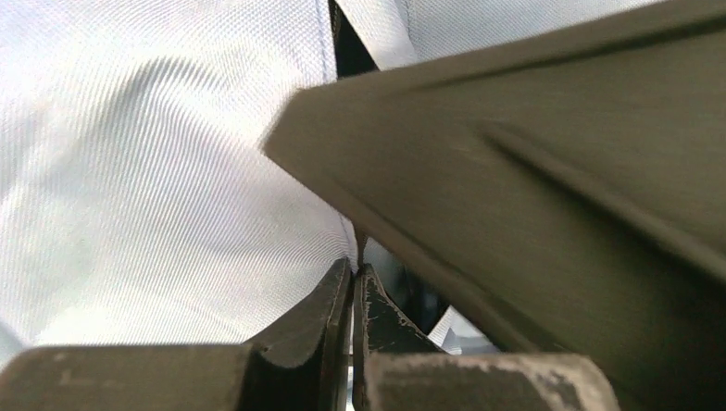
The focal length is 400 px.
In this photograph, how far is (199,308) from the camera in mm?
176

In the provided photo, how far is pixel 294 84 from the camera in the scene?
0.15 m

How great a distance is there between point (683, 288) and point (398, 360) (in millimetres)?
54

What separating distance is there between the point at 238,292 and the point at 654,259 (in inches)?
6.06

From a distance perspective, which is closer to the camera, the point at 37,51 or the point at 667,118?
the point at 667,118

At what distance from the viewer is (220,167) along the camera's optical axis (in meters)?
0.16

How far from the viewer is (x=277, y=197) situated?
0.17 meters

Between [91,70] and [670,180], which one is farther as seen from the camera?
[91,70]

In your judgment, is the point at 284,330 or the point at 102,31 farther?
the point at 102,31

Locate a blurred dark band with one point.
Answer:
(570, 164)

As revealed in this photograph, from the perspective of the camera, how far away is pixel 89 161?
6.25 inches

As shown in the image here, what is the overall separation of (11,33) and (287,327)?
0.510ft

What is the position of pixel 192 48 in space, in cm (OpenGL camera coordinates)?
(-6.4, 5.9, -15.0)

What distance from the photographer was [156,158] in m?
0.16

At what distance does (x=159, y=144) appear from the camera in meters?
0.15

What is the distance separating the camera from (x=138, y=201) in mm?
161

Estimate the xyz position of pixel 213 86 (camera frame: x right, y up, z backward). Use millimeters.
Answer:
(-57, 45, -154)
